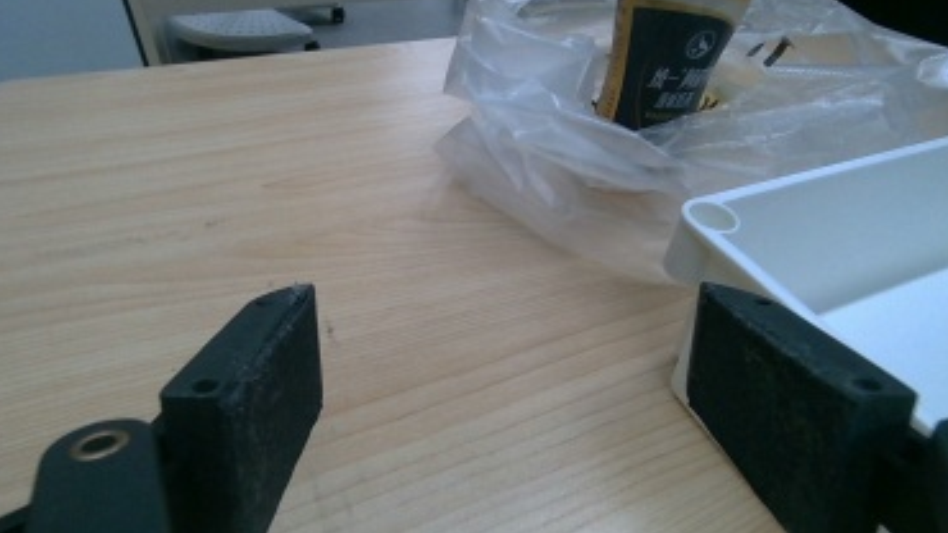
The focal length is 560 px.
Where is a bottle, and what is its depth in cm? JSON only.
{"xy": [667, 57], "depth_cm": 25.5}
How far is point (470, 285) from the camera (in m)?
0.270
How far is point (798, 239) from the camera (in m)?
0.228
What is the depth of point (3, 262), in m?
0.264
